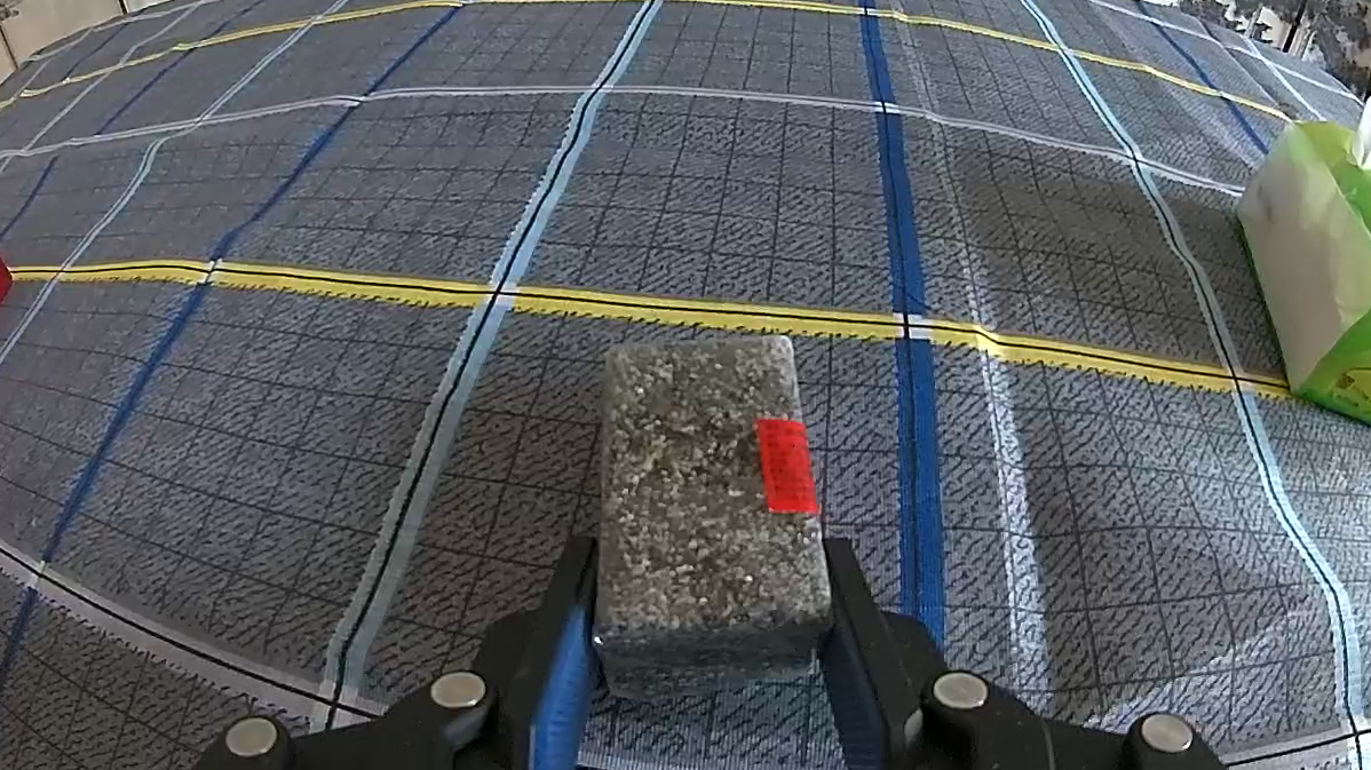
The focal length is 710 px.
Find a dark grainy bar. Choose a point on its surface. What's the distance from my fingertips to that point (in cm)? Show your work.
Where the fingertips would meet: pixel (708, 565), depth: about 12.9 cm
Dark grainy bar: pixel (712, 594), depth: about 9.8 cm
Forward = object depth - fingertip depth = 9.8 - 12.9 = -3.1 cm
Right of the fingertips: about 0.0 cm
Down from the fingertips: about -0.4 cm
Total distance = sqrt(forward^2 + right^2 + down^2) = sqrt((-3.1)^2 + 0.0^2 + (-0.4)^2) = 3.1 cm
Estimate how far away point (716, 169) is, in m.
0.211
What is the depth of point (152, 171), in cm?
23.3
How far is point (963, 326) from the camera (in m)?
0.168
